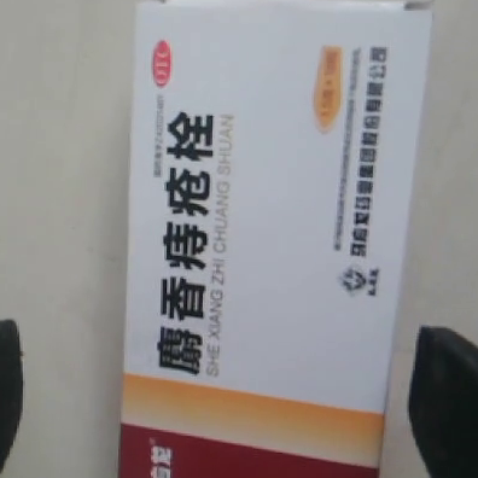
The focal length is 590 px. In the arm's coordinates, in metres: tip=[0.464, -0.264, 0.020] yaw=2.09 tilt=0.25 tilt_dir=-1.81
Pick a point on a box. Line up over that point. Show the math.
Box: pixel (277, 108)
Spot straight below the gripper: (232, 349)
Offset right in the image ≈ 0.009 m
Offset up in the image ≈ 0.051 m
Image right, in the arm's axes = (cos(yaw), sin(yaw)) = (cos(2.09), sin(2.09)) = (-0.496, 0.868)
Image up, in the arm's axes = (-sin(yaw), cos(yaw)) = (-0.868, -0.496)
Move = offset right * image right + offset up * image up = 0.009 * (-0.496, 0.868) + 0.051 * (-0.868, -0.496) = (-0.049, -0.017) m
New position = tip + move = (0.464, -0.264) + (-0.049, -0.017) = (0.415, -0.281) m
Distance to move = sqrt((-0.049)^2 + (-0.017)^2) = 0.052 m
Lined up before the move (within 0.02 m)? 0.052 >= 0.02, so no
